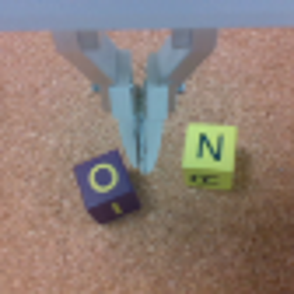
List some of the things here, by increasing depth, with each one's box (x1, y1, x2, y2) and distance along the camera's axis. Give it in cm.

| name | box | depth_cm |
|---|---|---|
| purple letter cube | [74, 150, 140, 224] | 25.2 |
| yellow letter cube | [182, 122, 238, 189] | 25.2 |

